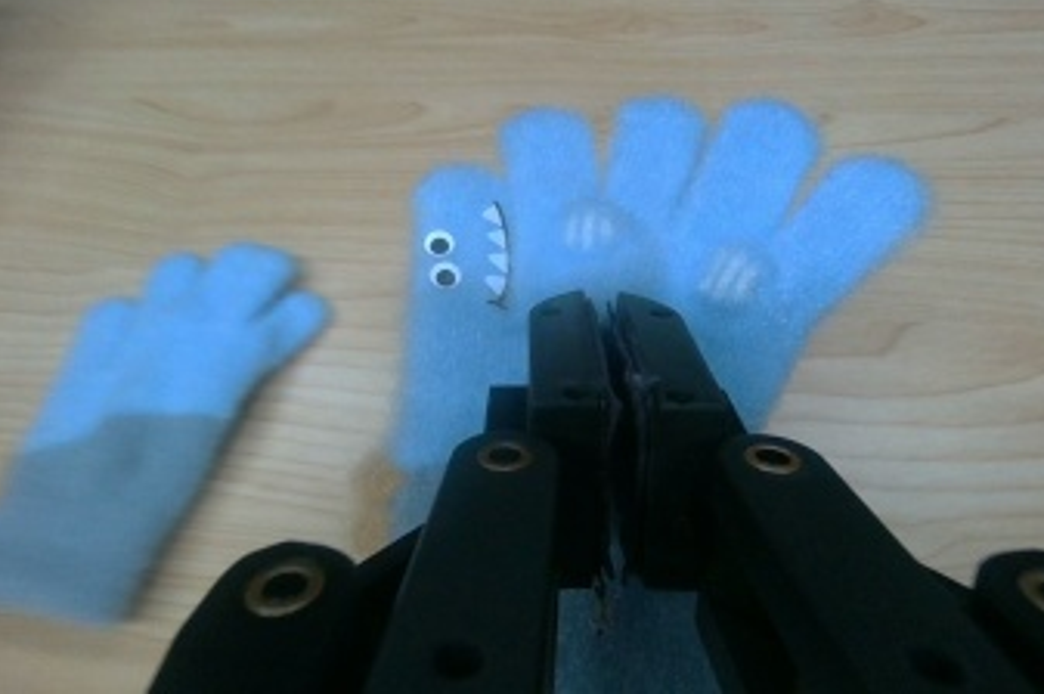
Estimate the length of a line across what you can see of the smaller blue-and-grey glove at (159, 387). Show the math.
Physical size ~ 12.9 cm
Edges: (9, 610), (256, 245)
Apparent size = sqrt((256 - 9)**2 + (610 - 245)**2) = 441 px
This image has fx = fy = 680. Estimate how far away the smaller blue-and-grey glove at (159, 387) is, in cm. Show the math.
Depth = focal length * physical size / apparent size = 680 * 12.9 / 441 = 19.9 cm
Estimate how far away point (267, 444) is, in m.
0.212
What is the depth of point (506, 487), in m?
0.068
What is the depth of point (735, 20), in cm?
30.4
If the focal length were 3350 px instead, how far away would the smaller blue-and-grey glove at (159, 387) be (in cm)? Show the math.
Depth = focal length * physical size / apparent size = 3350 * 12.9 / 441 = 98.0 cm
